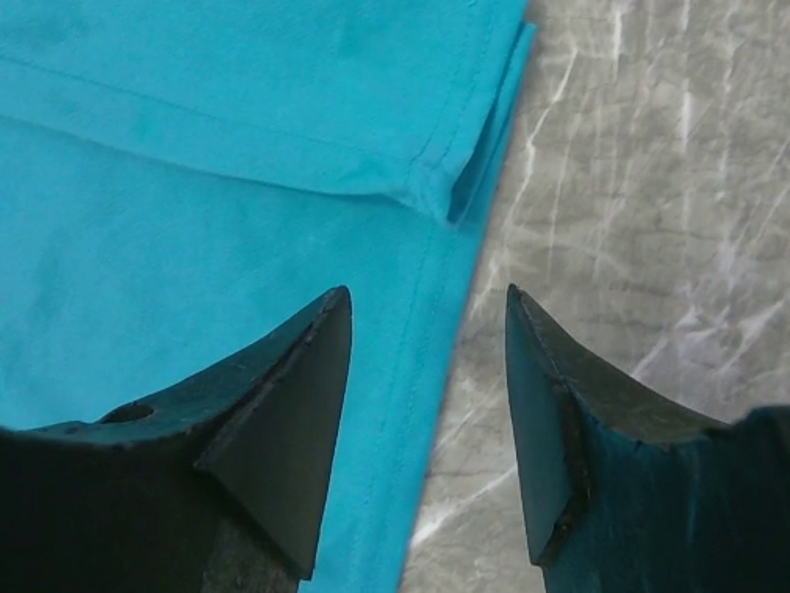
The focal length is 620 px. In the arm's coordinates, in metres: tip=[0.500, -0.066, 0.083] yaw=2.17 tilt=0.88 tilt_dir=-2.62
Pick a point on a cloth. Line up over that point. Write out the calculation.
Cloth: at (218, 110)
Where the gripper would land: (417, 281)
Offset right in the image: about -0.066 m
Offset up in the image: about 0.057 m
Image right, in the arm's axes = (cos(yaw), sin(yaw)) = (cos(2.17), sin(2.17)) = (-0.564, 0.826)
Image up, in the arm's axes = (-sin(yaw), cos(yaw)) = (-0.826, -0.564)
Move = offset right * image right + offset up * image up = -0.066 * (-0.564, 0.826) + 0.057 * (-0.826, -0.564) = (-0.010, -0.087) m
Goal = tip + move = (0.500, -0.066) + (-0.010, -0.087) = (0.490, -0.153) m
Distance to move = sqrt((-0.010)^2 + (-0.087)^2) = 0.088 m
Lined up before moving (within 0.02 m)? 0.088 >= 0.02, so no
